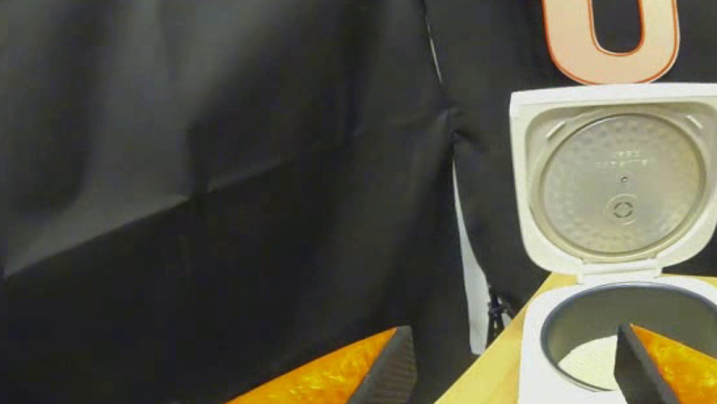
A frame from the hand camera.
Operator: Camera-to-surface at (671, 74) range?
Robot: 557 millimeters
Operator: Camera-to-surface at (451, 120) range?
Robot: 1022 millimeters
Operator: Camera-to-surface at (400, 161) range?
Robot: 939 millimeters
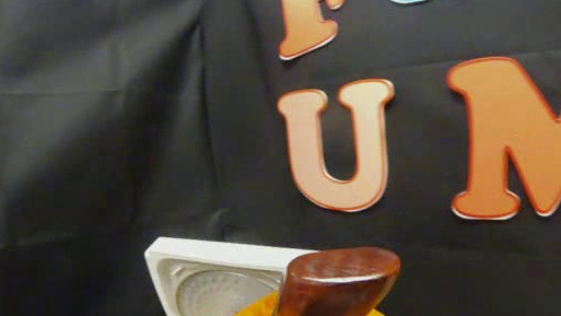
Operator: Camera-to-surface at (93, 244) range?
Robot: 841 millimeters
Operator: Camera-to-surface at (388, 139) range?
Robot: 658 millimeters
Operator: Camera-to-surface at (385, 156) range?
Robot: 666 millimeters
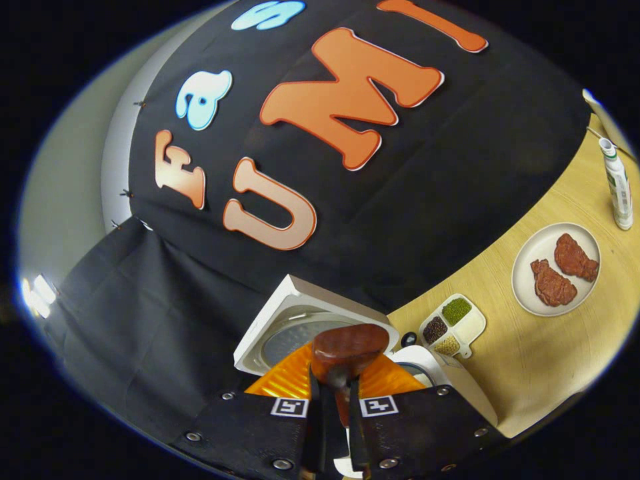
Operator: Camera-to-surface at (431, 162) range?
Robot: 409 millimeters
Operator: Camera-to-surface at (330, 159) range?
Robot: 476 millimeters
Operator: Camera-to-surface at (402, 203) range?
Robot: 510 millimeters
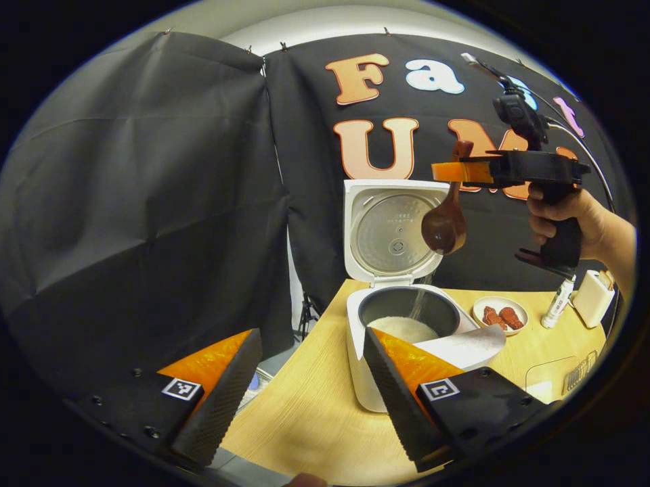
Operator: Camera-to-surface at (426, 304) range?
Robot: 448 millimeters
Operator: Camera-to-surface at (357, 201) range?
Robot: 399 millimeters
Operator: Camera-to-surface at (322, 247) range?
Robot: 1031 millimeters
